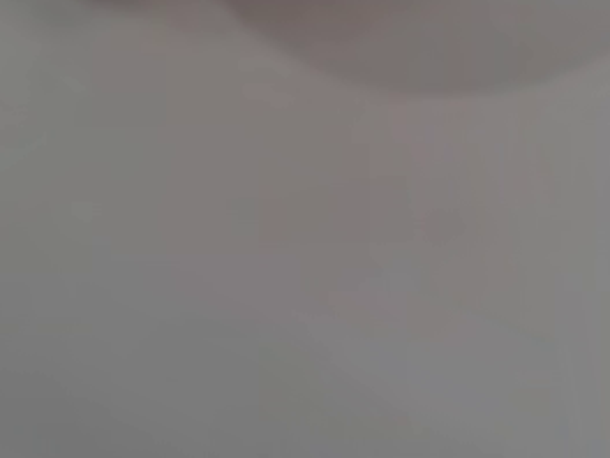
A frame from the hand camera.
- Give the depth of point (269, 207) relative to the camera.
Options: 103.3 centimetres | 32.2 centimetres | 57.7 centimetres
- 32.2 centimetres
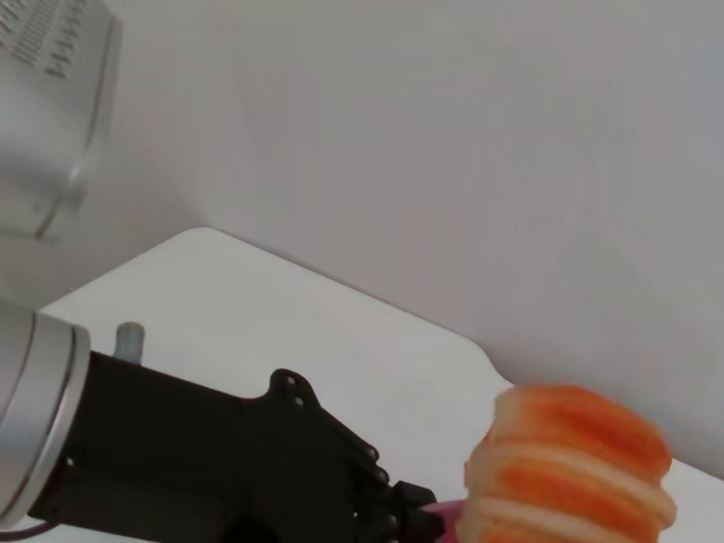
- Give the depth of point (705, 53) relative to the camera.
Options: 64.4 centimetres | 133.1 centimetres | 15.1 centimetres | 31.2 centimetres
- 31.2 centimetres
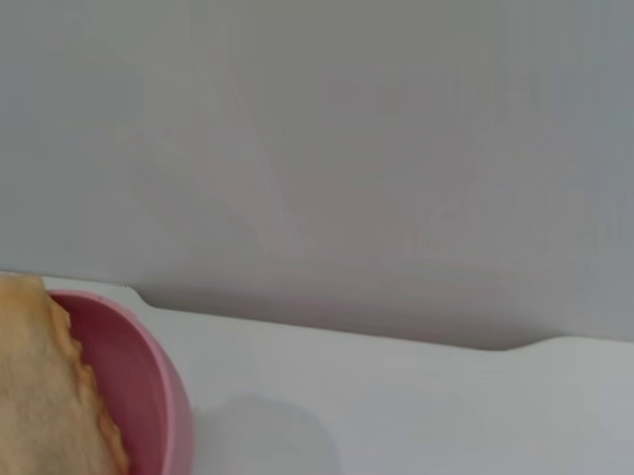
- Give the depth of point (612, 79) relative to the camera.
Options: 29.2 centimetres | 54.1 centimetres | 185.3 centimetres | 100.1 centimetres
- 29.2 centimetres
